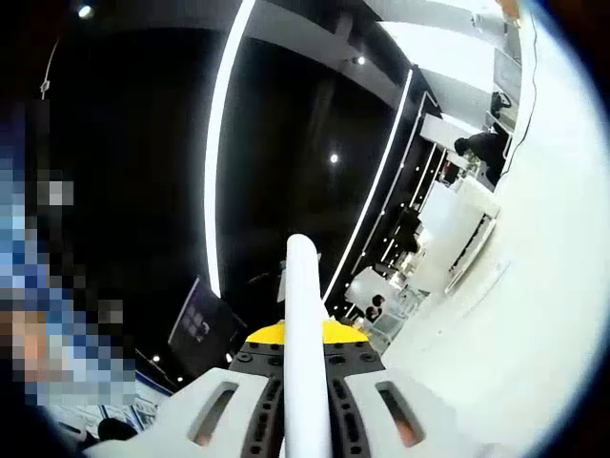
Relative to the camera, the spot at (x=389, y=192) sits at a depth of 4.87 m.
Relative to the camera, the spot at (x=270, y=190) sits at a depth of 2.64 m.
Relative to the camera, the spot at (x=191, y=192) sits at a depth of 1.93 m.
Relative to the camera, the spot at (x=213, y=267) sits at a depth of 2.10 m.
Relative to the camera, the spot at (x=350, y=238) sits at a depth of 4.58 m.
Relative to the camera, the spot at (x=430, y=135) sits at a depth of 4.16 m.
